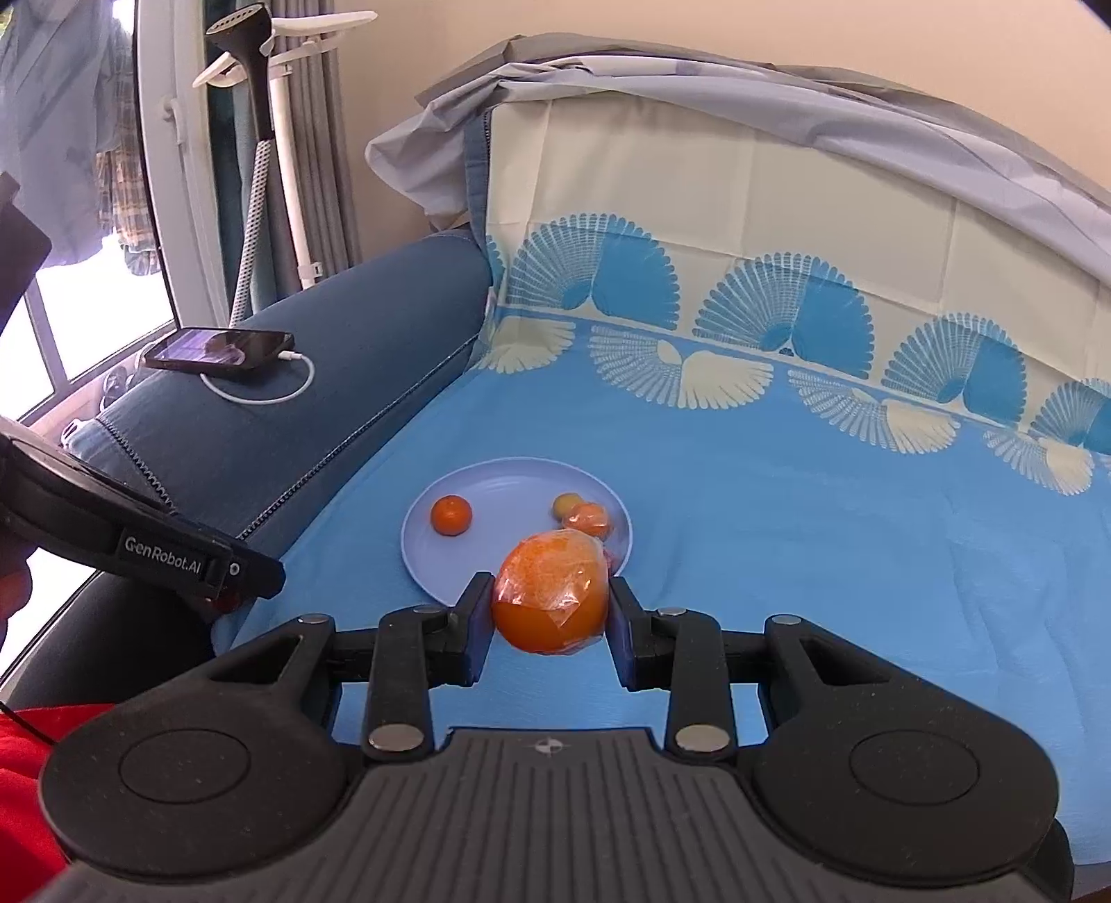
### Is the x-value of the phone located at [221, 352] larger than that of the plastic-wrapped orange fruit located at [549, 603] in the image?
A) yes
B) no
B

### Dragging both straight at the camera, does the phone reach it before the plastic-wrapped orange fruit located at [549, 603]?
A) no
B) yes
A

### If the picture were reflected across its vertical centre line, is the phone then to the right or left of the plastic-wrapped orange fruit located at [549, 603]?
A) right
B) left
A

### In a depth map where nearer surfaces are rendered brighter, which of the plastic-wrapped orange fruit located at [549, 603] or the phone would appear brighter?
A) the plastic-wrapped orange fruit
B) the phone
A

